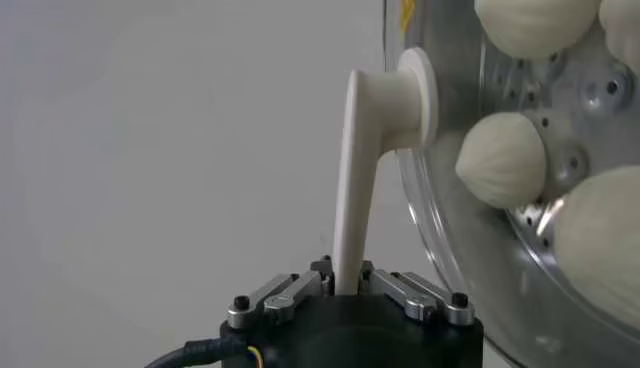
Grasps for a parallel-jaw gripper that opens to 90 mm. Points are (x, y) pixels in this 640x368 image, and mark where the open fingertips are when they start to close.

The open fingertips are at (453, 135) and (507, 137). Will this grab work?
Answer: No

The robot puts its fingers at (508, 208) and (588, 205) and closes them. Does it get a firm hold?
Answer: No

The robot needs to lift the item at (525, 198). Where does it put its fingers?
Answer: [[492, 108], [500, 212]]

